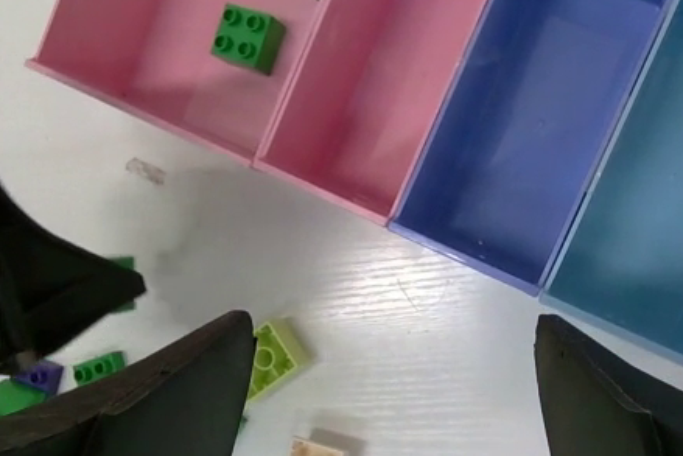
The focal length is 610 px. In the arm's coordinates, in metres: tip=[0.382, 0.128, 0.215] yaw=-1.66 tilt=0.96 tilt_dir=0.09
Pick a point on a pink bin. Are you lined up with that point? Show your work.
Pink bin: at (122, 21)
Where the gripper would land if it went straight down: (497, 305)
Offset right in the image ≈ -0.220 m
Offset up in the image ≈ 0.170 m
Image right, in the arm's axes = (cos(yaw), sin(yaw)) = (cos(-1.66), sin(-1.66)) = (-0.089, -0.996)
Image up, in the arm's axes = (-sin(yaw), cos(yaw)) = (0.996, -0.089)
Move = offset right × image right + offset up × image up = -0.220 × (-0.089, -0.996) + 0.170 × (0.996, -0.089) = (0.189, 0.204) m
New position = tip + move = (0.382, 0.128) + (0.189, 0.204) = (0.571, 0.332) m
Distance to move = √(0.189² + 0.204²) = 0.278 m
Lined up (within 0.02 m)? 0.278 ≥ 0.02, so no
